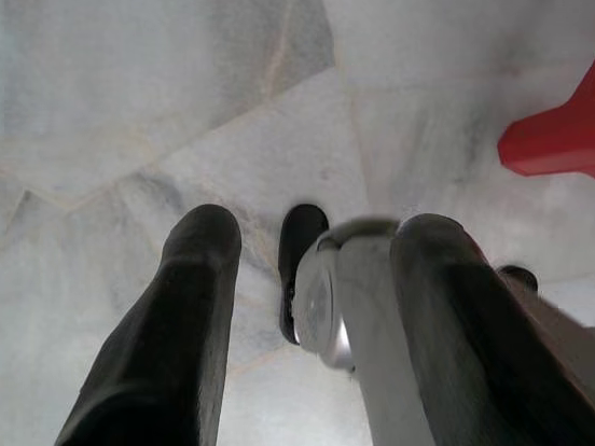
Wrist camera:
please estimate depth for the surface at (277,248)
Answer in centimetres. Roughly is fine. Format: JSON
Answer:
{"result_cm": 62}
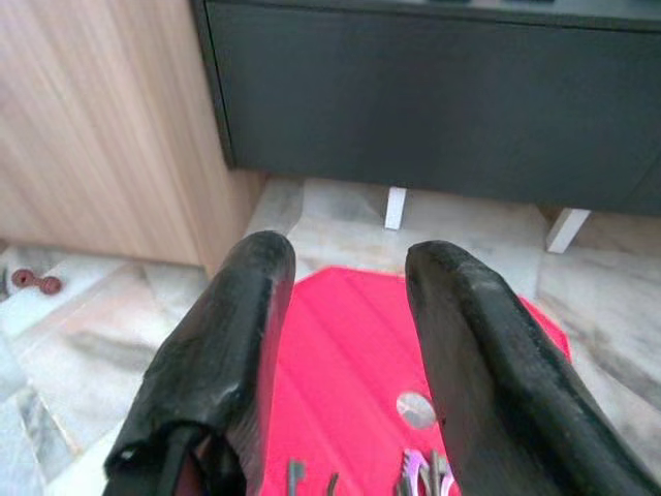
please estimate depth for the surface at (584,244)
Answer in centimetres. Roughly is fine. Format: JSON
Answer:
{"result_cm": 104}
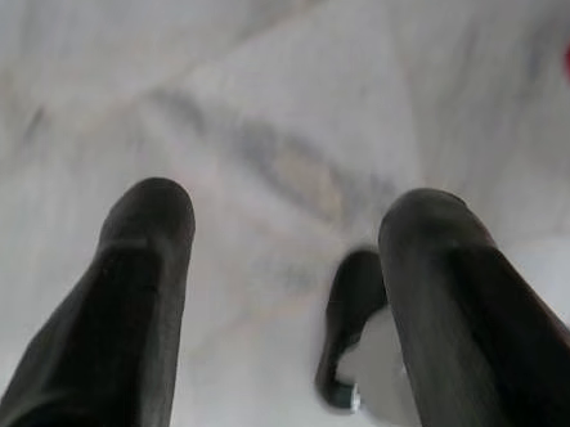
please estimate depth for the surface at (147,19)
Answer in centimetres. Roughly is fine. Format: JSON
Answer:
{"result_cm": 66}
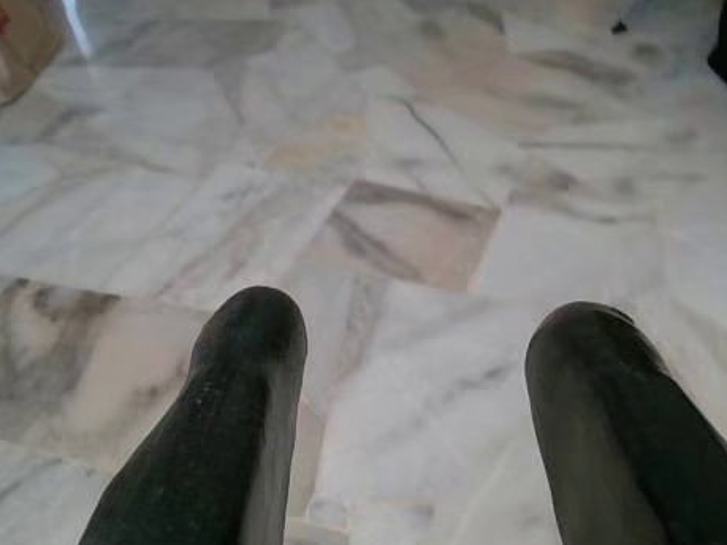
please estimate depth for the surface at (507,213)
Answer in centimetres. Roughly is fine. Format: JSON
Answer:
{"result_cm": 122}
